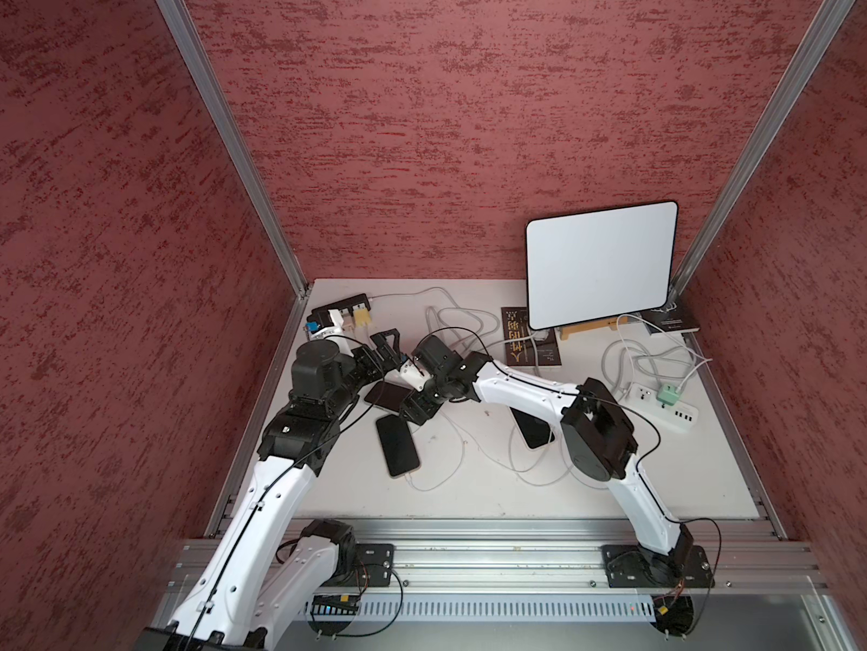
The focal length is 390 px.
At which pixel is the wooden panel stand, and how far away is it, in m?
(565, 333), 1.082 m
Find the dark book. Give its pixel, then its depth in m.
(526, 346), 1.077 m
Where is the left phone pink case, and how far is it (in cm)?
(393, 429), 92.9 cm
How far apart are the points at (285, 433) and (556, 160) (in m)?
0.824
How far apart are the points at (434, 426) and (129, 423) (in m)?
0.567
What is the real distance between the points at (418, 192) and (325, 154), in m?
0.235
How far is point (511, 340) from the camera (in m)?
1.087
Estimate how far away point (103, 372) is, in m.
0.596
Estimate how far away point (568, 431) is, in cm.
54.3
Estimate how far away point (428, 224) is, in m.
1.092
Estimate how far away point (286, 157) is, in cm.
94.9
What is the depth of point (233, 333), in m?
0.916
